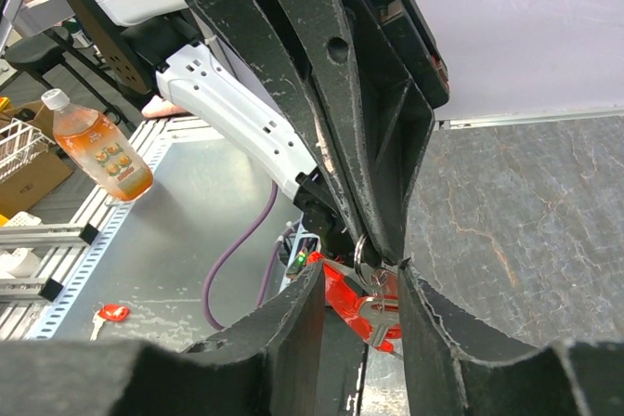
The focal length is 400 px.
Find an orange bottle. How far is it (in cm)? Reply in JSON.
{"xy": [89, 136], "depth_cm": 61.6}
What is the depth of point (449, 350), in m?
0.068
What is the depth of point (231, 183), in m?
0.693
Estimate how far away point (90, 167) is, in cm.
64.6
